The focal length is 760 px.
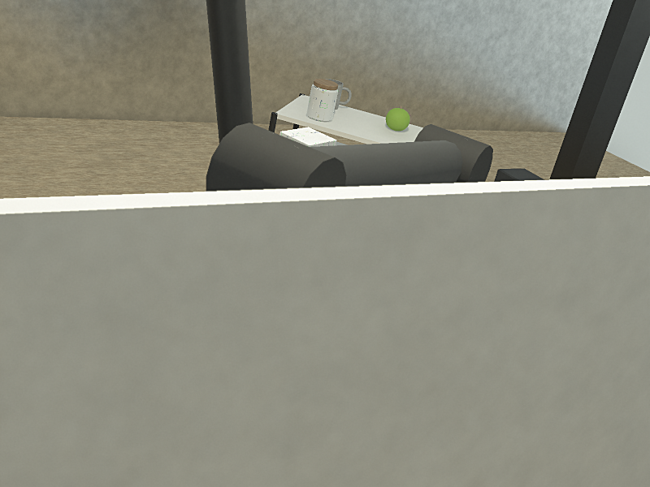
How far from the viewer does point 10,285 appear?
1.490 ft

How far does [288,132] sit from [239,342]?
2.589ft

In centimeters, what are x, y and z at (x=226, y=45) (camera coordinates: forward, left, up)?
(88.4, 11.4, 23.0)

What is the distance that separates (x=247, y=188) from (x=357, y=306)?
0.132m

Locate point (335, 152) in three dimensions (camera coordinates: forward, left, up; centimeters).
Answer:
(71.9, -1.0, 8.6)

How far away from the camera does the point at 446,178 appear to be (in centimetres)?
96.1

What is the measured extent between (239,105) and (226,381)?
0.442 m

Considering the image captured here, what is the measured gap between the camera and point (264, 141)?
25.24 inches

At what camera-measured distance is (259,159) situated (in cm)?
62.9

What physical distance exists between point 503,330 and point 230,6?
0.464m

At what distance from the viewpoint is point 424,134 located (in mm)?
1032

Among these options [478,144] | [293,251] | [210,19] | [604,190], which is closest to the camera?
[293,251]

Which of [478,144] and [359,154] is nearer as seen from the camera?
[359,154]

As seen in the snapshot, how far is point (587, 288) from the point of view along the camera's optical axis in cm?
78.6

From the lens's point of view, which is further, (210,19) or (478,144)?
(478,144)

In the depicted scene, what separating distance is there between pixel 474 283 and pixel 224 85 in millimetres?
409

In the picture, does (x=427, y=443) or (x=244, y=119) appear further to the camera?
(x=244, y=119)

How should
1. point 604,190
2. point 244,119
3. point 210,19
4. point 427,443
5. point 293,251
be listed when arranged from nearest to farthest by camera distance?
point 293,251 < point 604,190 < point 427,443 < point 210,19 < point 244,119

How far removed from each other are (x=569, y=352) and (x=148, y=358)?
1.609 ft

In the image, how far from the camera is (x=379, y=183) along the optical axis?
0.777 m

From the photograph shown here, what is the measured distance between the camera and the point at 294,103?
265.5 cm

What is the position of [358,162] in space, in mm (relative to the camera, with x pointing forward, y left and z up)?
(740, -33, 78)

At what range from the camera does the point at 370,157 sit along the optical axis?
0.769 meters
